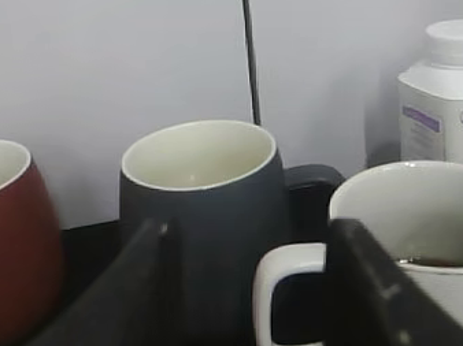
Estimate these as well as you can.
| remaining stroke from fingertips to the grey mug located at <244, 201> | 168 mm |
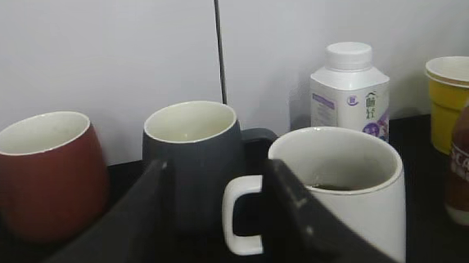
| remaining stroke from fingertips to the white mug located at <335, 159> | 128 mm |
